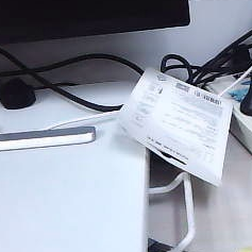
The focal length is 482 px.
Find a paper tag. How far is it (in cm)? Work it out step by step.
Location: (180, 126)
Opposite edges: (126, 102), (226, 144)
Span in pixels = √((226 - 126)² + (144 - 102)²) = 108 px
Actual span ≈ 10.3 cm
Depth = focal length · actual span / span in pixels = 482 · 10.3 / 108 = 46.0 cm
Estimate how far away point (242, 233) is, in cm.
39.7
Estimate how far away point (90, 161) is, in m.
0.409
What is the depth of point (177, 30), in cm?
62.5
